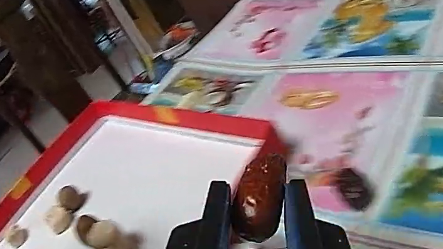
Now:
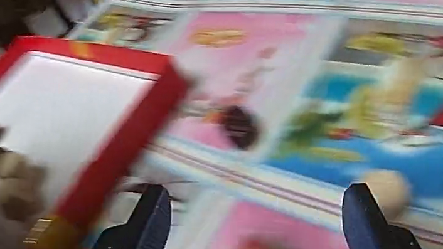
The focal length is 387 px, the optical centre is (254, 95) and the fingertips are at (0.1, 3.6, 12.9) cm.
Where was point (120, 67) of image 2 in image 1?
[209, 132]
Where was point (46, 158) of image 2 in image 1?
[139, 225]
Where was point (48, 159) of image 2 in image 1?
[141, 226]
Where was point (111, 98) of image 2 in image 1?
[204, 163]
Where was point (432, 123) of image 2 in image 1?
out of view
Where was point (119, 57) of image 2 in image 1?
[206, 122]
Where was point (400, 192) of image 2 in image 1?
out of view
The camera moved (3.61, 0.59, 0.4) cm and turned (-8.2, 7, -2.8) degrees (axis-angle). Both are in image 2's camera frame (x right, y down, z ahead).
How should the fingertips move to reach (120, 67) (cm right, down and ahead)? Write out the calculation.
Match in image 1: (209, 132)
Lens distortion: too large to triangulate
Depth by eye ≈ 29.8 cm
Right of the camera ≈ -10.7 cm
Down from the camera ≈ -2.3 cm
From the fingertips = (right, down, depth) - fingertips = (-10.7, -2.3, 29.8) - (0.1, 3.6, 12.9) = (-10.8, -5.9, 16.9) cm
Would closing now pinch that exact spot? no
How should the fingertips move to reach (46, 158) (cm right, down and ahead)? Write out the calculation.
Match in image 1: (139, 225)
Lens distortion: too large to triangulate
Depth by eye ≈ 25.8 cm
Right of the camera ≈ -15.6 cm
Down from the camera ≈ 4.7 cm
From the fingertips = (right, down, depth) - fingertips = (-15.6, 4.7, 25.8) - (0.1, 3.6, 12.9) = (-15.7, 1.1, 12.9) cm
Would closing now pinch that exact spot? no
